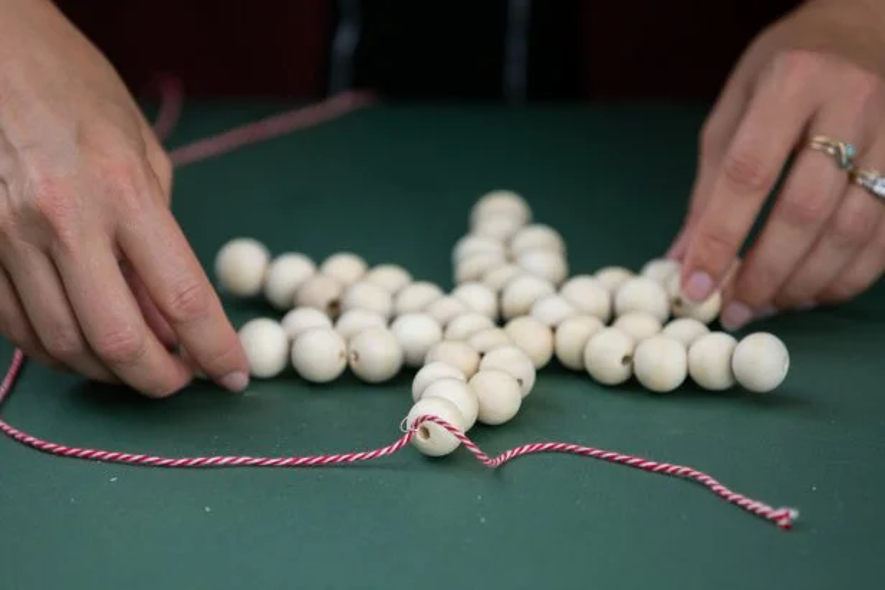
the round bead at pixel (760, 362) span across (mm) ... 20
